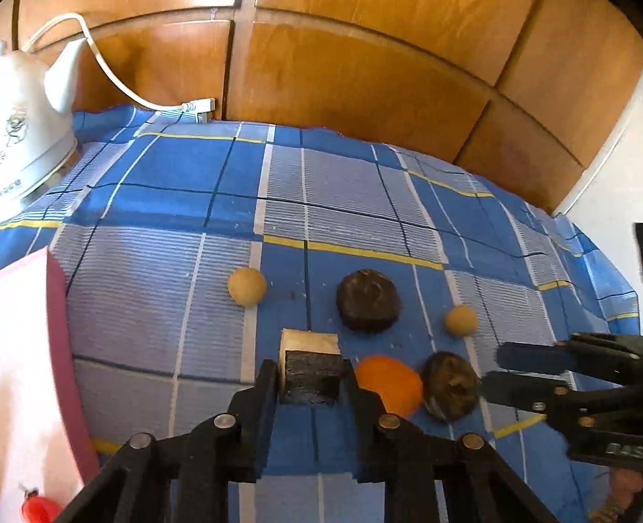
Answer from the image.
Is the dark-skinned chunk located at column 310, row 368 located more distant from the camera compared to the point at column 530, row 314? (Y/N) N.
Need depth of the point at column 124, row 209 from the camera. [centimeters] ~18.5 cm.
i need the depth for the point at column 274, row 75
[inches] ~12.2 in.
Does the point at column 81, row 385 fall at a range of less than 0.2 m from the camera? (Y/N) Y.
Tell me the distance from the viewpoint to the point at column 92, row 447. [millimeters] ~80 mm.
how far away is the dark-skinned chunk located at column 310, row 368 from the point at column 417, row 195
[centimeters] ~26.9 cm.
